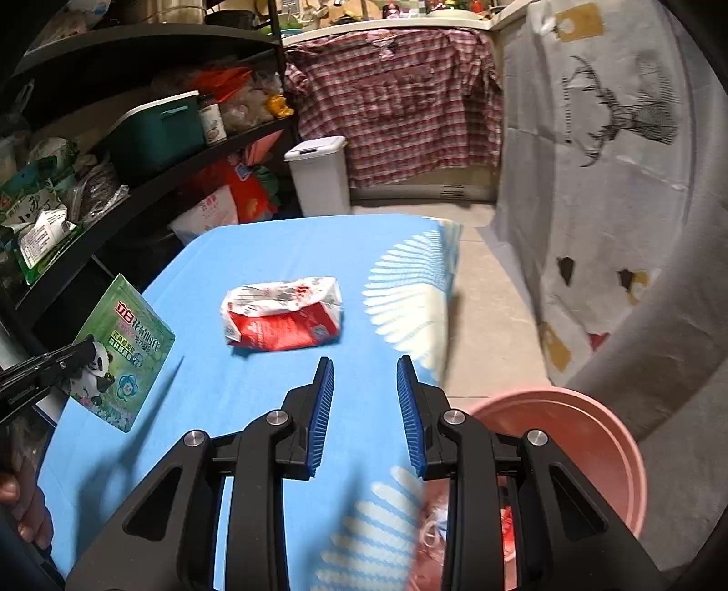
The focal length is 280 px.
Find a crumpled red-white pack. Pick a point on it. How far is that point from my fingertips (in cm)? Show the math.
Where the fingertips would meet: at (366, 375), depth ≈ 12.9 cm
Crumpled red-white pack: at (282, 314), depth ≈ 27.0 cm
Ahead = object depth - fingertip depth = 27.0 - 12.9 = 14.1 cm
Right of the fingertips ≈ -8.2 cm
Down from the fingertips ≈ -2.0 cm
Straight-line distance = √(ahead² + right² + down²) = √(14.1² + (-8.2)² + (-2.0)²) = 16.4 cm
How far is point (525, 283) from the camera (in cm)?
71.7
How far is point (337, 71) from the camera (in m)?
0.805
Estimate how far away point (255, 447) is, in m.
0.063
